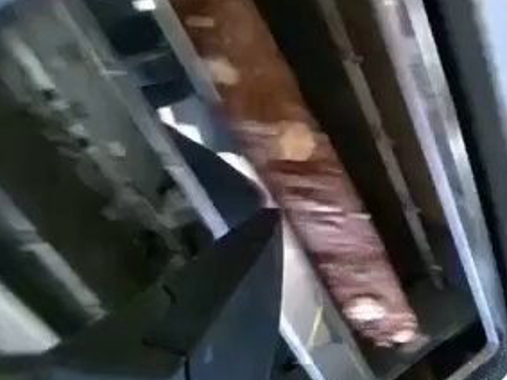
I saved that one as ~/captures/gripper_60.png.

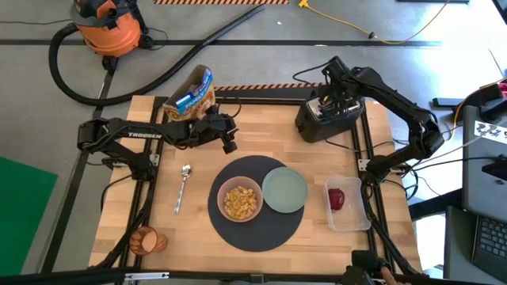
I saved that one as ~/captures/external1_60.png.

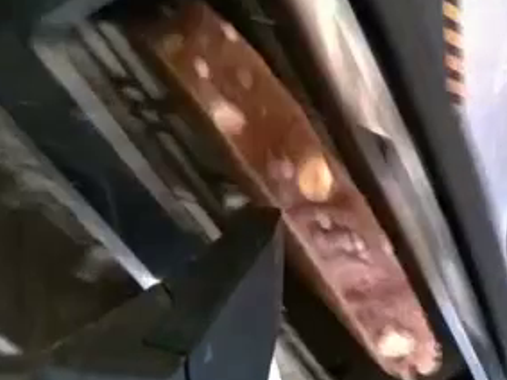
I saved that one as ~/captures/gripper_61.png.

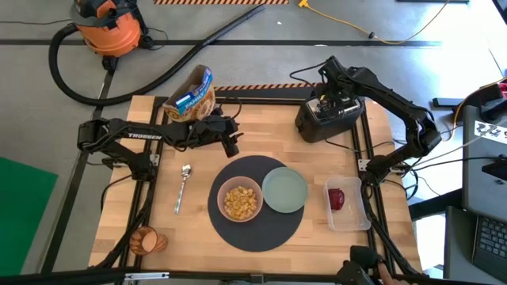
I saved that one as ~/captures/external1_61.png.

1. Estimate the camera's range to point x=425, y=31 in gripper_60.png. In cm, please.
about 10.5 centimeters
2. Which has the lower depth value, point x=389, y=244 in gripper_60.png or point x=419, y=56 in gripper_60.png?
point x=419, y=56 in gripper_60.png
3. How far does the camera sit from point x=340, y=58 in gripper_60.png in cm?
about 10.5 centimeters
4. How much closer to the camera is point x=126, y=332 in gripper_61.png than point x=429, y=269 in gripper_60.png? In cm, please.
7.0 centimeters
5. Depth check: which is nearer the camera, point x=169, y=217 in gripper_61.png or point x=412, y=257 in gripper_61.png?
point x=169, y=217 in gripper_61.png
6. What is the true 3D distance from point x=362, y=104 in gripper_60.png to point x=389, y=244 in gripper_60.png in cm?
about 3.5 centimeters
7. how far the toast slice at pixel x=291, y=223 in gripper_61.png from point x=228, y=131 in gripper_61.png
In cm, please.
about 2.2 centimeters
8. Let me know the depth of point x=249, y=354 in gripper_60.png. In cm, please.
about 8.5 centimeters
